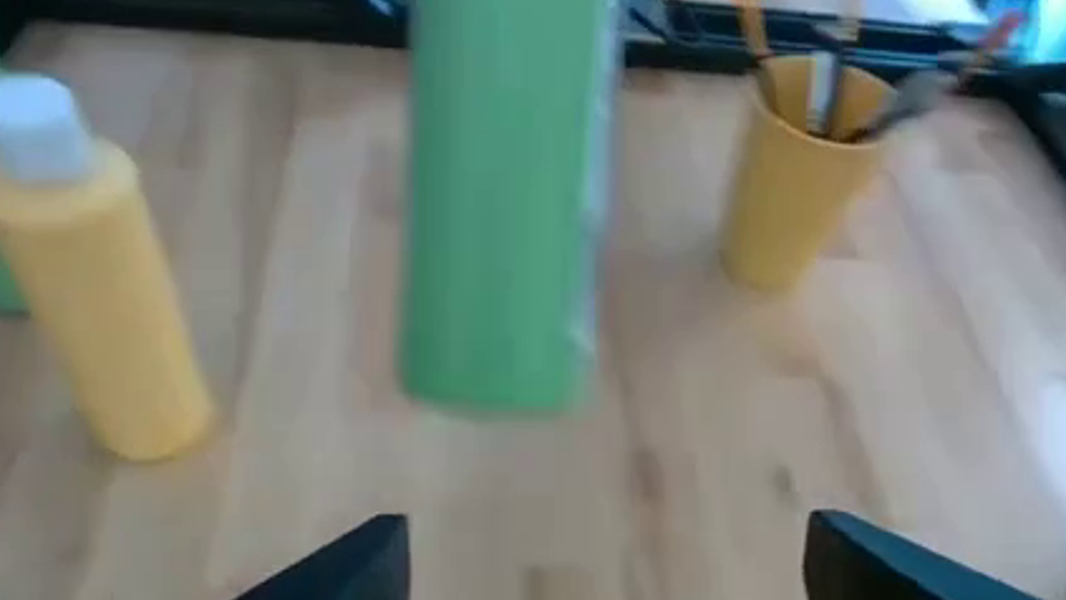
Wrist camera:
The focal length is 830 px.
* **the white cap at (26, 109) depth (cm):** 24.4
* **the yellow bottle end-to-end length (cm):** 16.0
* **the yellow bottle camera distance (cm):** 25.7
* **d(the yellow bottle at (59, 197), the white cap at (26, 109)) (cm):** 2.7
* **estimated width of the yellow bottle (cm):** 4.9
